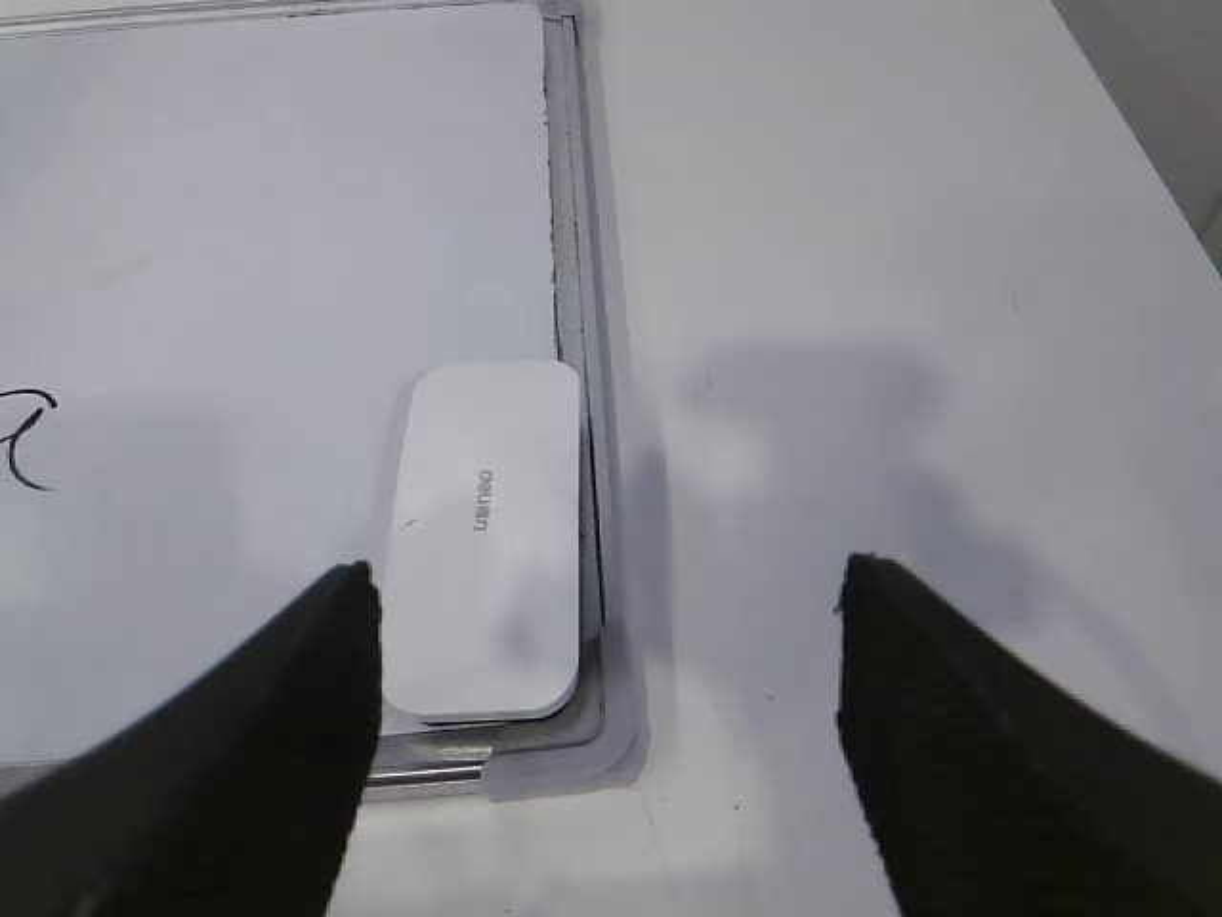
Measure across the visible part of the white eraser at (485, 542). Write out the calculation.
Real size ≈ 6.2 cm
Edge pixels: (390, 542), (577, 542)
Apparent size = 577 - 390 = 187 px
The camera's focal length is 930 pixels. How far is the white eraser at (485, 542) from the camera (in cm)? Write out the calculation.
Distance from the camera = focal length × real size / apparent size = 930 × 6.2 / 187 = 30.8 cm
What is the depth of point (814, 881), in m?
0.285
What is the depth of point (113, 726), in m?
0.313
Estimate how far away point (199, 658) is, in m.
0.327
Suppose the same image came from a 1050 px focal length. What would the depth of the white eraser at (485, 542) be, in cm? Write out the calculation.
Distance from the camera = focal length × real size / apparent size = 1050 × 6.2 / 187 = 34.8 cm
